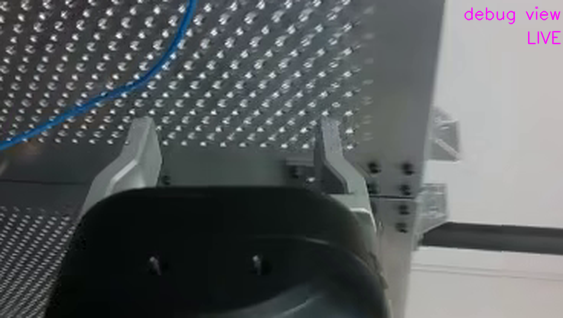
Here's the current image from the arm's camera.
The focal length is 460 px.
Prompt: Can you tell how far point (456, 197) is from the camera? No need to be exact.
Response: around 47 cm

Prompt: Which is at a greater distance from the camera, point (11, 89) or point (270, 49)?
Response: point (11, 89)

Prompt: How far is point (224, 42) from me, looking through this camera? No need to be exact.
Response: around 36 cm

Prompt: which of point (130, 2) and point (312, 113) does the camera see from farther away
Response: point (312, 113)

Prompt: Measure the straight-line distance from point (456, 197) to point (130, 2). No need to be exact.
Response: around 35 cm

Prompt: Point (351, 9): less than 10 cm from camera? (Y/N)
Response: N

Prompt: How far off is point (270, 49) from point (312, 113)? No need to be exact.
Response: around 7 cm

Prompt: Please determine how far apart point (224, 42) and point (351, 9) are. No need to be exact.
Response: around 10 cm

